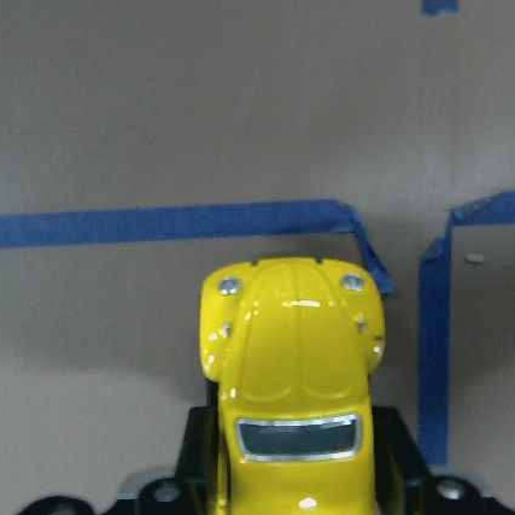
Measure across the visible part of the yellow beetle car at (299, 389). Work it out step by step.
Real size ~ 3.5 cm
Opposite edges: (218, 389), (368, 389)
Size in the image = 368 - 218 = 150 px
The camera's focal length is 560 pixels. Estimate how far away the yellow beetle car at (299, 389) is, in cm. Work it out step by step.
Depth = focal length * real size / size in the image = 560 * 3.5 / 150 = 13.1 cm
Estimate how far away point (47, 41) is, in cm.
15.9
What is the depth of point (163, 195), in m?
0.168
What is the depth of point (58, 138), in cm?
16.4
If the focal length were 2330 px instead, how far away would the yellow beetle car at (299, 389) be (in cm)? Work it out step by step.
Depth = focal length * real size / size in the image = 2330 * 3.5 / 150 = 54.4 cm
